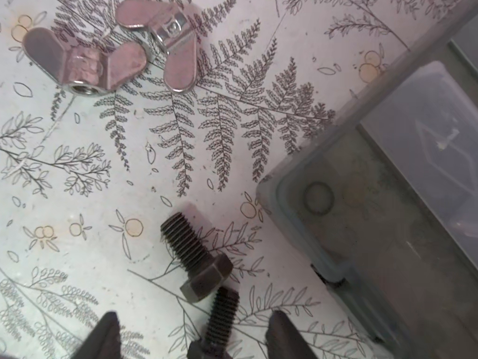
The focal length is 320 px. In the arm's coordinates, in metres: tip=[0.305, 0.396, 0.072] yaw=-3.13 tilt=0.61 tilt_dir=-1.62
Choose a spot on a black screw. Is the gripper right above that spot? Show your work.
Black screw: at (212, 335)
Where the gripper would land: (186, 295)
Error right in the picture ≈ 0.012 m
Error up in the picture ≈ -0.018 m
Picture right, in the arm's axes = (cos(yaw), sin(yaw)) = (cos(-3.13), sin(-3.13)) = (-1.000, -0.012)
Picture up, in the arm's axes = (-sin(yaw), cos(yaw)) = (0.012, -1.000)
Move = error right × picture right + error up × picture up = 0.012 × (-1.000, -0.012) + (-0.018) × (0.012, -1.000) = (-0.012, 0.018) m
New position = tip + move = (0.305, 0.396) + (-0.012, 0.018) = (0.293, 0.414) m
Length of the move = √((-0.012)² + 0.018²) = 0.022 m
Lined up (within 0.02 m)? 0.022 ≥ 0.02, so no
